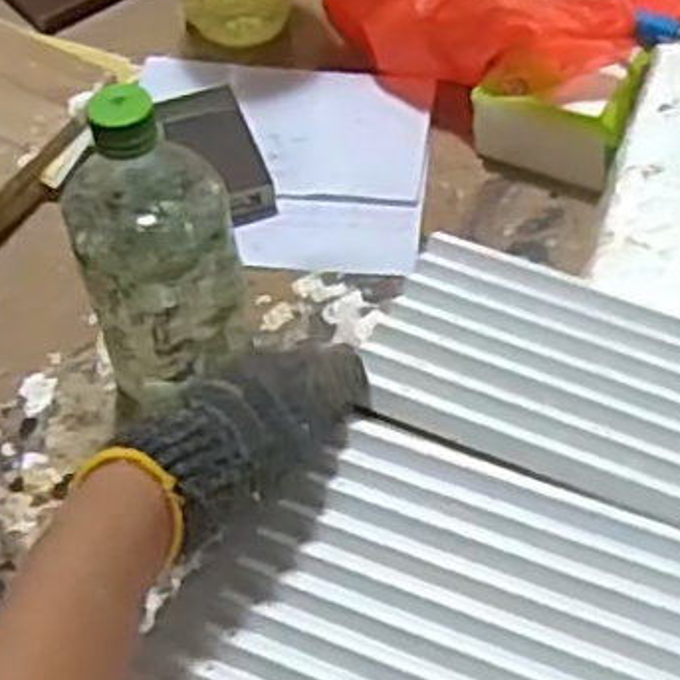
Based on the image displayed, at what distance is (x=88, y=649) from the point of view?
386 millimetres

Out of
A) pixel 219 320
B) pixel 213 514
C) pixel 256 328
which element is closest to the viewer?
pixel 213 514

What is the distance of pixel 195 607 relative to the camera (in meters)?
0.477

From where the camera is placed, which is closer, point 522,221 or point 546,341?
point 546,341

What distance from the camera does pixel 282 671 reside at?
467 mm

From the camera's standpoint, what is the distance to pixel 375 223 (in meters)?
0.730

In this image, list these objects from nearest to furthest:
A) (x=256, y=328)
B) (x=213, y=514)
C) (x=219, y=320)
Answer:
(x=213, y=514) < (x=219, y=320) < (x=256, y=328)

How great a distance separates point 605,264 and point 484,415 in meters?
0.112

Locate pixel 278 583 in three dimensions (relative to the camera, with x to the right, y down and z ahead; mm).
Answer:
(-25, 101, 484)

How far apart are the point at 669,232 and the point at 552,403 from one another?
0.126m

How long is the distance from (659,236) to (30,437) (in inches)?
14.23

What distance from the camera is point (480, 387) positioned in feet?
1.768

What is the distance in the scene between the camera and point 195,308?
0.600 meters

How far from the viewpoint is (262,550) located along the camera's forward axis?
1.607ft

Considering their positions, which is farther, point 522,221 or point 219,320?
point 522,221

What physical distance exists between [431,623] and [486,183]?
1.189 ft

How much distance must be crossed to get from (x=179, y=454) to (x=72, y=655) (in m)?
0.088

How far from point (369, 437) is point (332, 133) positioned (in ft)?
1.056

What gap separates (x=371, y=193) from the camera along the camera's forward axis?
748 millimetres

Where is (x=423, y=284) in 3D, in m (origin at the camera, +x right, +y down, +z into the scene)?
(0.042, -0.028, 0.573)

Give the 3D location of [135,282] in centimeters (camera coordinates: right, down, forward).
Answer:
(-9.8, -2.8, 56.2)

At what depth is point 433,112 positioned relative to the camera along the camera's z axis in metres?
0.788

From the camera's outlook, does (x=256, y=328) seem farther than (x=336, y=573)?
Yes
